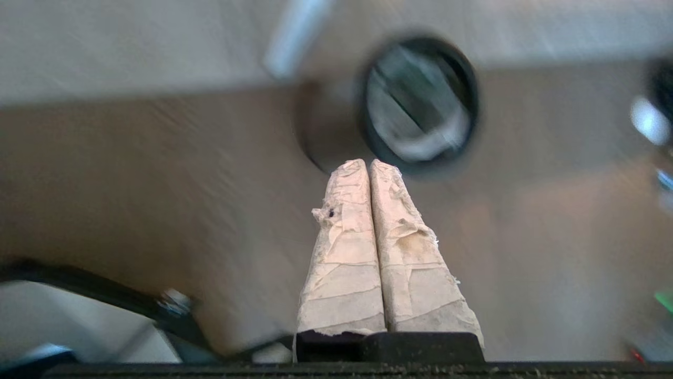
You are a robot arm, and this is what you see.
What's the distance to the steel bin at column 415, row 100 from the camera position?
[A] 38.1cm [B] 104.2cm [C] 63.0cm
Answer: [C] 63.0cm
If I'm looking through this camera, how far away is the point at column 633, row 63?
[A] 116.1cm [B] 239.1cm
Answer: [A] 116.1cm
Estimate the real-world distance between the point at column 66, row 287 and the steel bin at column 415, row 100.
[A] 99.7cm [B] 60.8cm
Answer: [B] 60.8cm
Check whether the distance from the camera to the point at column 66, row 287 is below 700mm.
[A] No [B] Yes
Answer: [B] Yes
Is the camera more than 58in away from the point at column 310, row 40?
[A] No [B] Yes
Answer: [A] No
